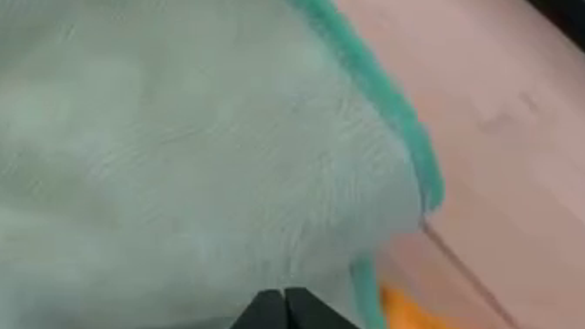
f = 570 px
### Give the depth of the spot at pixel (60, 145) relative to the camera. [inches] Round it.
8

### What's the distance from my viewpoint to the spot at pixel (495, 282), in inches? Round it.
9

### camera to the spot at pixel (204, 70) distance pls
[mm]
218

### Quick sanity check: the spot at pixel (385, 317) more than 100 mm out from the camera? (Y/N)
Y

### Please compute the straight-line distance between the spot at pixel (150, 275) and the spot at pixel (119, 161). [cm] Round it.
4

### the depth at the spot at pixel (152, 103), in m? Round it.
0.21

